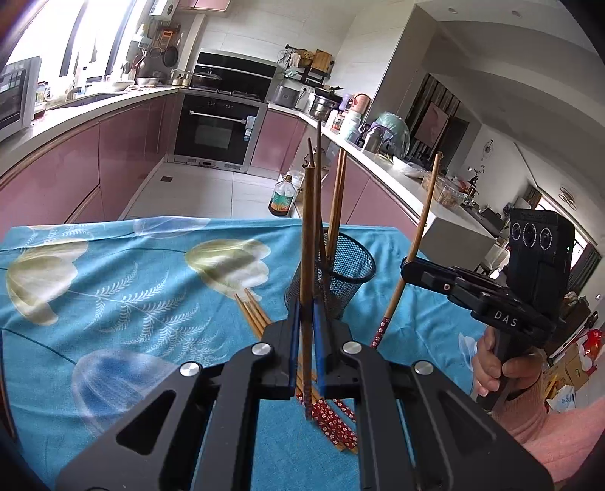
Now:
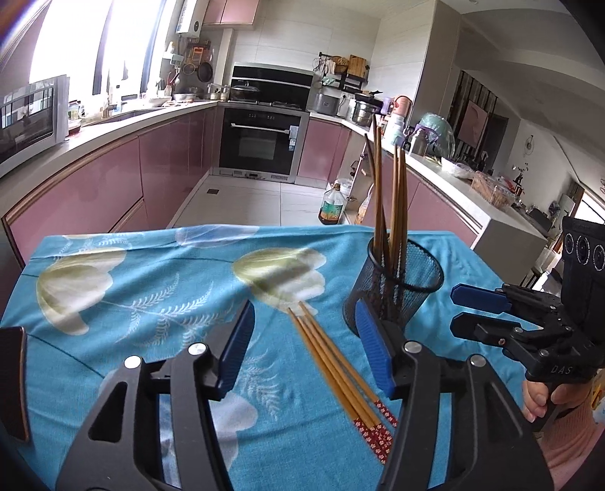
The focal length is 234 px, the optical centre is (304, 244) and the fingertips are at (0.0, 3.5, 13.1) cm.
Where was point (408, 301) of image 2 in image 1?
[344, 291]
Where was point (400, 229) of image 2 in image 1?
[337, 224]
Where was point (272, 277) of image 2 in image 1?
[220, 266]
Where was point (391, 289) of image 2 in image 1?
[327, 281]
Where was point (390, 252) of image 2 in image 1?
[326, 246]
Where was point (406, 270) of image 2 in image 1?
[341, 263]
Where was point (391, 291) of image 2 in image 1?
[328, 283]
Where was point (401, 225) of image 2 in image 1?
[338, 220]
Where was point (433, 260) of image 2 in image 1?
[366, 254]
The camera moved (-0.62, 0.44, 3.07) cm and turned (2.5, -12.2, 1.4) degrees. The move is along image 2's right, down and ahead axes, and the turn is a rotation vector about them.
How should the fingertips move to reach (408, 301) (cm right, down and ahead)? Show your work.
Match in image 1: (344, 291)
Lens distortion: too large to triangulate
Depth ~ 20.5 cm
Right of the camera ~ 10.1 cm
Down from the camera ~ 5.6 cm
From the fingertips = (right, down, depth) - fingertips = (10.1, 5.6, 20.5) - (0.0, 3.5, 13.1) = (10.1, 2.1, 7.4) cm
If I closed now, would that point be between the fingertips? no
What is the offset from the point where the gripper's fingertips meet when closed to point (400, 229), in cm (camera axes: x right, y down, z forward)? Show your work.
Match in image 1: (337, 224)
Lens distortion: too large to triangulate
Depth ~ 25.0 cm
Right of the camera ~ 10.9 cm
Down from the camera ~ -1.7 cm
From the fingertips = (right, down, depth) - fingertips = (10.9, -1.7, 25.0) - (0.0, 3.5, 13.1) = (10.9, -5.2, 11.9) cm
If I closed now, would that point be between the fingertips? no
